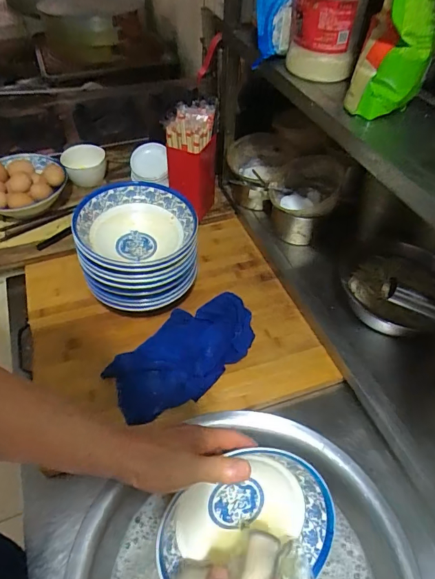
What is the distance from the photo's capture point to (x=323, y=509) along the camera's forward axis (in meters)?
0.465

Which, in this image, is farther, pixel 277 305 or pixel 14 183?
pixel 14 183

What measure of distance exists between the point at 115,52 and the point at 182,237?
235.9cm

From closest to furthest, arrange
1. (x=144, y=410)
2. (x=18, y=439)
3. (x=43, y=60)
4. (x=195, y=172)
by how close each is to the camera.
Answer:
1. (x=18, y=439)
2. (x=144, y=410)
3. (x=195, y=172)
4. (x=43, y=60)

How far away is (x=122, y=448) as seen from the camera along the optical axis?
1.315 ft

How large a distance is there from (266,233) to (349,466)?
535 mm

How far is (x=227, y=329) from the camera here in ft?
2.232

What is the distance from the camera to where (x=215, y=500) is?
0.492 meters

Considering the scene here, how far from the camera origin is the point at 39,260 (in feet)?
2.827

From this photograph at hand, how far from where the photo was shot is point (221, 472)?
401 mm

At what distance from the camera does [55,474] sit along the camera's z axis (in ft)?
1.909

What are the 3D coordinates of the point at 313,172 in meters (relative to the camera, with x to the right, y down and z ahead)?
(0.206, -0.252, 0.878)

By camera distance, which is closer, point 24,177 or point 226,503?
point 226,503

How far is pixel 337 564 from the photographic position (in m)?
0.479

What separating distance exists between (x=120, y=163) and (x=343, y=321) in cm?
74.3

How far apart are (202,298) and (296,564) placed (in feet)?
1.509

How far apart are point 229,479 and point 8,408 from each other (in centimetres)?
21.7

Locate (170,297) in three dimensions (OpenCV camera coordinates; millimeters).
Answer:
(-77, 13, 670)

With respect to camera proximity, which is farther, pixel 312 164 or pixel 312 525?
pixel 312 164

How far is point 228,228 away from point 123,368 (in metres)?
0.423

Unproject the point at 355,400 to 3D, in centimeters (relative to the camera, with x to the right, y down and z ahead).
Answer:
(23.0, 18.5, 68.2)

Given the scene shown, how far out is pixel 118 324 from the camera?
2.417ft

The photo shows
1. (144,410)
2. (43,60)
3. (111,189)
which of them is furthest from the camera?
(43,60)
